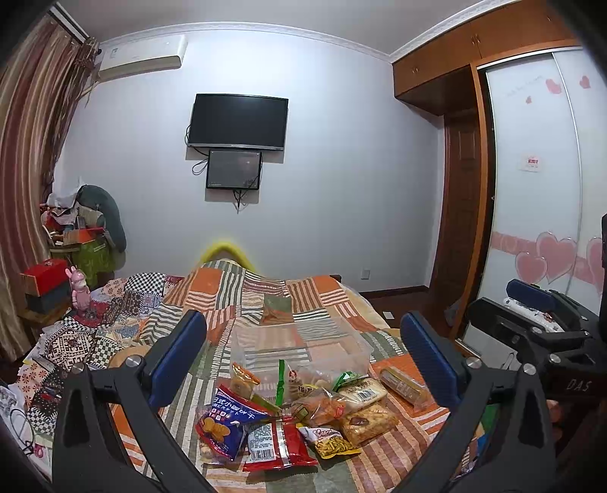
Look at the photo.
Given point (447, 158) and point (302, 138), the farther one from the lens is point (447, 158).
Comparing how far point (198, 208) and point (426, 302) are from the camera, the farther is point (426, 302).
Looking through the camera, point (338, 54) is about 1.60 m away.
